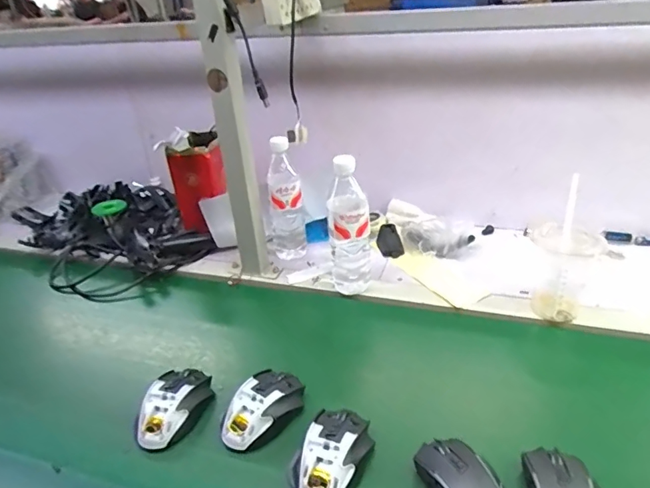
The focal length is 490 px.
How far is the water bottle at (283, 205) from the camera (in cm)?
90.9
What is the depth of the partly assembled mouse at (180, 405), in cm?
60.7
